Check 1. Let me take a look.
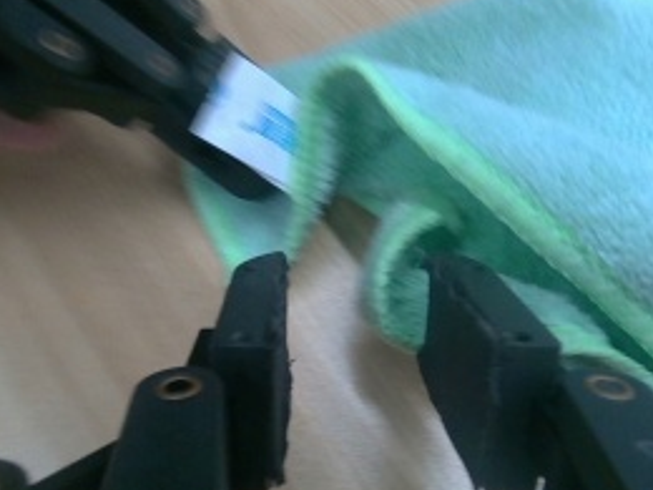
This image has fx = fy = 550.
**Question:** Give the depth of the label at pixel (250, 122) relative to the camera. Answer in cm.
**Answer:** approximately 13.5 centimeters

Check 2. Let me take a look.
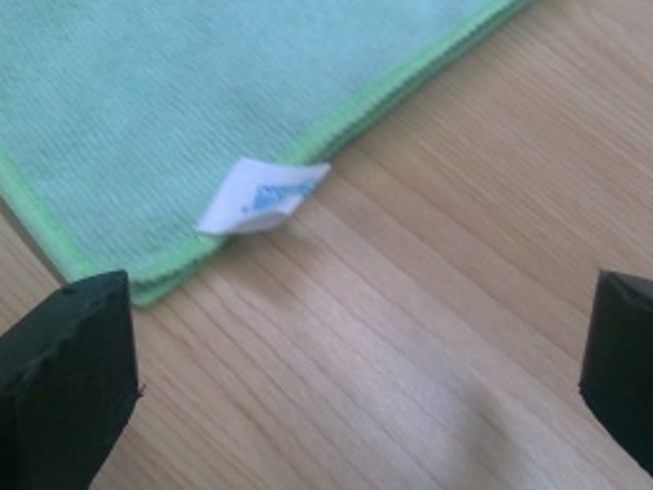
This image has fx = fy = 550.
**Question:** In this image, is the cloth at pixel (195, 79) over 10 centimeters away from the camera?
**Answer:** yes

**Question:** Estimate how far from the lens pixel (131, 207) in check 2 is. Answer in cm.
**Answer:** approximately 14.3 centimeters

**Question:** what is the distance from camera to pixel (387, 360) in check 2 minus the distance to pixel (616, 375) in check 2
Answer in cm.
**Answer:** approximately 4.7 centimeters

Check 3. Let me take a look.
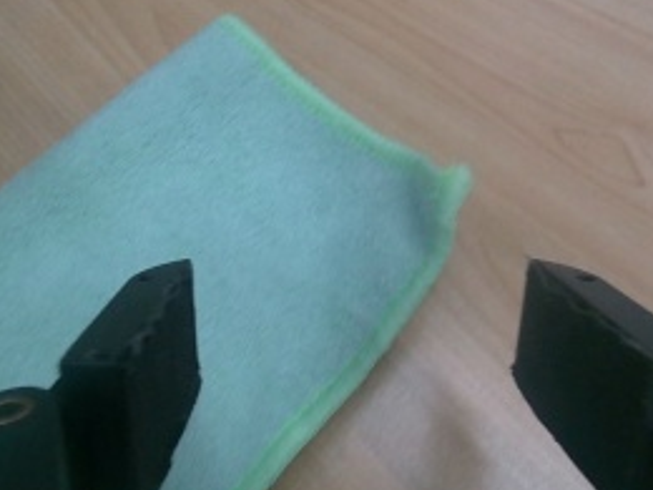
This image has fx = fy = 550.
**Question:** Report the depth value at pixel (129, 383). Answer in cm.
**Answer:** approximately 6.7 centimeters

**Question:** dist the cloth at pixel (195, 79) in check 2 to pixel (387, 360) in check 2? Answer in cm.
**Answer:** approximately 10.2 centimeters

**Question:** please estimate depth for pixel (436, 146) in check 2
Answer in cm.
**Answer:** approximately 16.5 centimeters

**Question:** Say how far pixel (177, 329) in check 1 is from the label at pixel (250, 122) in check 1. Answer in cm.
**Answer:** approximately 5.6 centimeters

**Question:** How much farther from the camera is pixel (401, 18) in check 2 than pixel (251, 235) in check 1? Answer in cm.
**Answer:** 2.9 centimeters

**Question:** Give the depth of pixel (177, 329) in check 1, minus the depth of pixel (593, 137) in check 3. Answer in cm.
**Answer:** -4.1 centimeters

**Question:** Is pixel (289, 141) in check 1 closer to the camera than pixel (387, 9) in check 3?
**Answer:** yes

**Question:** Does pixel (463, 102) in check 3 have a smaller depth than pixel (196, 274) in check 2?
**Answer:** no

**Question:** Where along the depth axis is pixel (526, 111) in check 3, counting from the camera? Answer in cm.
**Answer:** approximately 18.6 centimeters

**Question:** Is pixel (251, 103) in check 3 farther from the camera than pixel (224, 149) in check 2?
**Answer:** yes

